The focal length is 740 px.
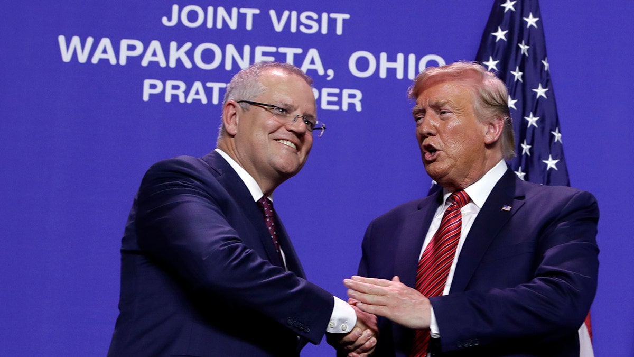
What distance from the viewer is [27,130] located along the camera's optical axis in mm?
4031

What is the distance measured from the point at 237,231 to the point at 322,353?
1.76 m

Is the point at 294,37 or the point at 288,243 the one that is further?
the point at 294,37

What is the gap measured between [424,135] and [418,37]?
1.56 m

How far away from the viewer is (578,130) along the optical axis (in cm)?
418

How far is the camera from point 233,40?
4.15m

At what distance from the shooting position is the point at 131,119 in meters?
4.07

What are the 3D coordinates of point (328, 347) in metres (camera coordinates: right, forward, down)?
(0.06, 3.95, 0.90)

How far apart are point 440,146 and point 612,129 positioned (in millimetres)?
1840

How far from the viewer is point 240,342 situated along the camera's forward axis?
2258mm

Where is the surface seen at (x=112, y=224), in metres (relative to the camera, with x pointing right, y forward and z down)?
(-1.09, 3.96, 0.24)

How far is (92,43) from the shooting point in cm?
412

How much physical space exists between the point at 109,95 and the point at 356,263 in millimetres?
1632

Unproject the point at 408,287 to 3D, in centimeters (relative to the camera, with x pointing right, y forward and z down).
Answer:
(29, 239, 35)

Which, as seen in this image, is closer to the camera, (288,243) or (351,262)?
(288,243)

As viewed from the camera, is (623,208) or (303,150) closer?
(303,150)

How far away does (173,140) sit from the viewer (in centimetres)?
407

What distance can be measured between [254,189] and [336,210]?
1425mm

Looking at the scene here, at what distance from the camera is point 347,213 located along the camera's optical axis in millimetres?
4059

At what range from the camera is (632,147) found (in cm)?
415

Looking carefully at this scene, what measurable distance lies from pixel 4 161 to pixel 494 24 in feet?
9.14
